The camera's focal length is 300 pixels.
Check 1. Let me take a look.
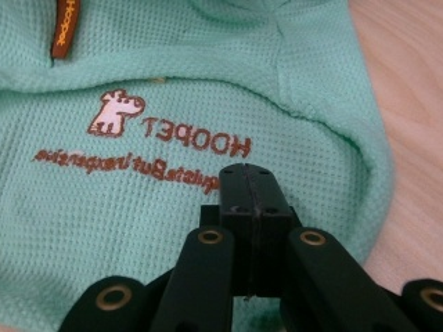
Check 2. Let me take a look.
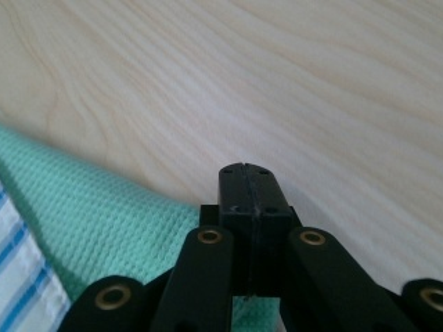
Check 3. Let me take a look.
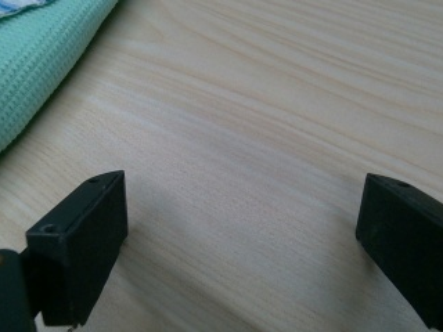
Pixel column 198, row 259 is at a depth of 3.9 inches.
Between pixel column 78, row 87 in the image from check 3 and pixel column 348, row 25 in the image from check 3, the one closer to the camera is pixel column 78, row 87 in the image from check 3.
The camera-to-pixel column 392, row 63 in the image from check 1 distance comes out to 5.4 inches.
